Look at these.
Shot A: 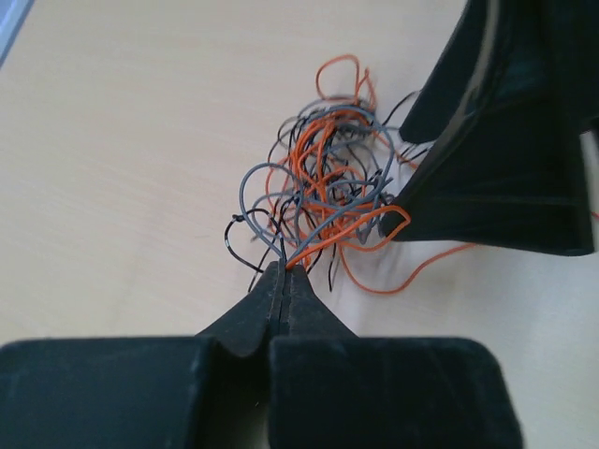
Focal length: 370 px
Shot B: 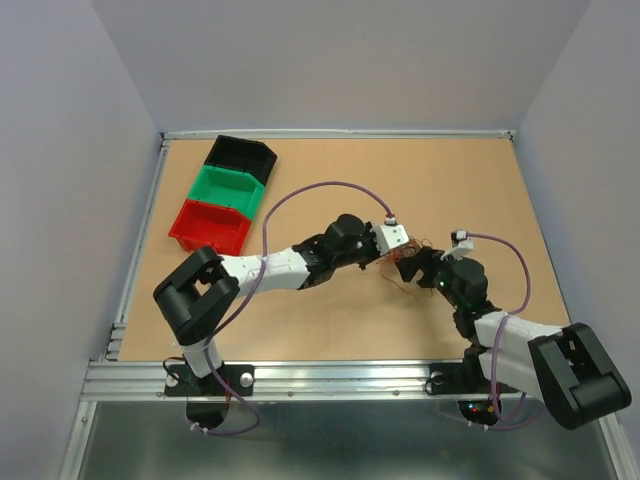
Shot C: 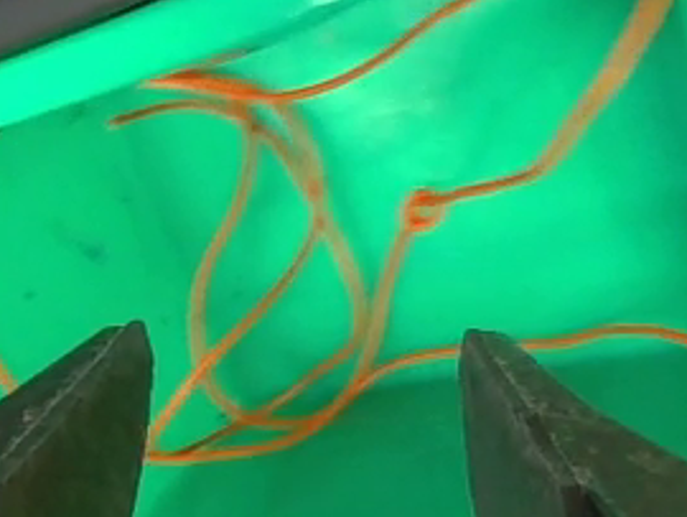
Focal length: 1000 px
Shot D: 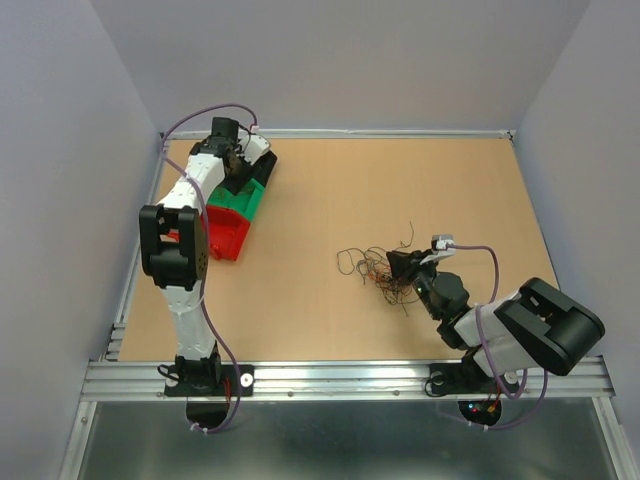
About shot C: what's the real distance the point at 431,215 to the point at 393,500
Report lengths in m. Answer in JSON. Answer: {"estimate_m": 0.065}
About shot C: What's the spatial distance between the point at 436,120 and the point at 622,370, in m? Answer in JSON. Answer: {"estimate_m": 0.070}
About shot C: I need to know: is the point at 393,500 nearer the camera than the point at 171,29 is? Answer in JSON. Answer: {"estimate": false}
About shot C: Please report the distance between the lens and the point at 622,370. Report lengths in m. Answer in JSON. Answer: {"estimate_m": 0.226}
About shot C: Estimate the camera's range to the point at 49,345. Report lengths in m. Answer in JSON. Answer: {"estimate_m": 0.224}
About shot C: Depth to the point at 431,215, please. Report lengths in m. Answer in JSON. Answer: {"estimate_m": 0.231}
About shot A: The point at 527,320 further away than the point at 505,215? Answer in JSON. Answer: {"estimate": true}
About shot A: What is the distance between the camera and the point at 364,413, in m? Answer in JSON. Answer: {"estimate_m": 0.030}
